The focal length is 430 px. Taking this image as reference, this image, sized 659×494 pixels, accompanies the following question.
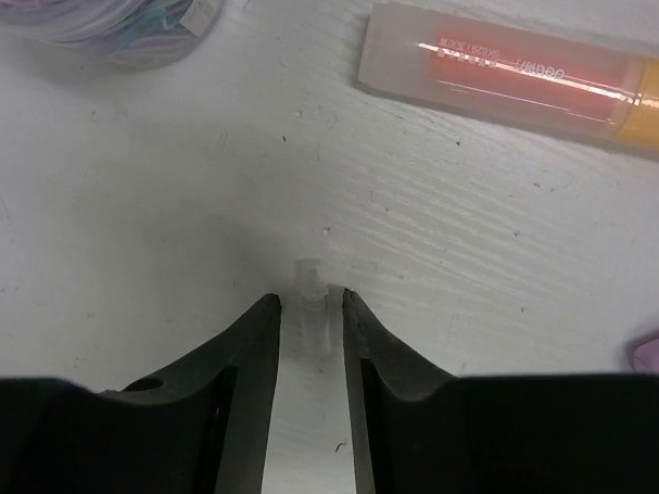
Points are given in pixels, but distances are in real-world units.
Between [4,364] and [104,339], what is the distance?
41 mm

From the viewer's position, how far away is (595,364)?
15.7cm

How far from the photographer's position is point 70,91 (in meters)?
0.133

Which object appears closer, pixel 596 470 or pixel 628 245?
pixel 596 470

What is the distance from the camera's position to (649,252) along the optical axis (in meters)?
0.146

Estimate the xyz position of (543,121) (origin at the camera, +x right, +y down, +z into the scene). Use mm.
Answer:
(63, -37, 125)

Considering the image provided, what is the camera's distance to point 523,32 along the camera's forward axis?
0.119 m

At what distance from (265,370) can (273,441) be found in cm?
7.2

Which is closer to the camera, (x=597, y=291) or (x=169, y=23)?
(x=169, y=23)

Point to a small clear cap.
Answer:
[312,278]

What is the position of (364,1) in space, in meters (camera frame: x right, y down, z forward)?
(0.010, -0.073, 0.126)

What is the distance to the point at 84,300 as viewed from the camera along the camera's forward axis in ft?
0.495

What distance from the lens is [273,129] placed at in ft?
0.445

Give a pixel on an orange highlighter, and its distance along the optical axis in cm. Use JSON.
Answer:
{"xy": [520, 78], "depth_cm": 11.9}

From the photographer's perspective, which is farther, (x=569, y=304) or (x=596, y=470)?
(x=569, y=304)

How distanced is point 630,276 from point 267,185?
0.423 ft

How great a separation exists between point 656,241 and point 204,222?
154 millimetres

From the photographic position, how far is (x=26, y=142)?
13.7 centimetres

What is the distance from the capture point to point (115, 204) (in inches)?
5.59
